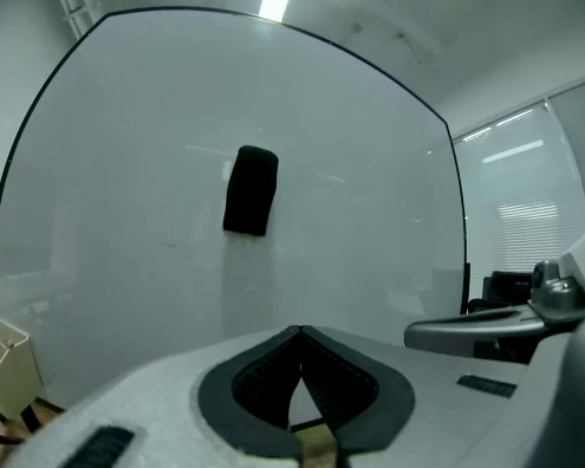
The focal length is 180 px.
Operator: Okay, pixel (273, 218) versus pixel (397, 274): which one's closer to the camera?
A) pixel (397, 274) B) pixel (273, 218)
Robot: B
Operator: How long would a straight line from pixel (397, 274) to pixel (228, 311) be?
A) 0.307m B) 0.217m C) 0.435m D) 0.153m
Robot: A
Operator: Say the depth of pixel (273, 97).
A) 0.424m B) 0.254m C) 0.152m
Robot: B
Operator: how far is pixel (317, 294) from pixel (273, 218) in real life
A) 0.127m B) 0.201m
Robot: A
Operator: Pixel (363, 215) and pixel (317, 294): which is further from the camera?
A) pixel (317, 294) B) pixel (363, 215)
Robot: B
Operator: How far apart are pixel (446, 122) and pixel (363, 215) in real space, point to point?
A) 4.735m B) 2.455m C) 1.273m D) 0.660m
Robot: D
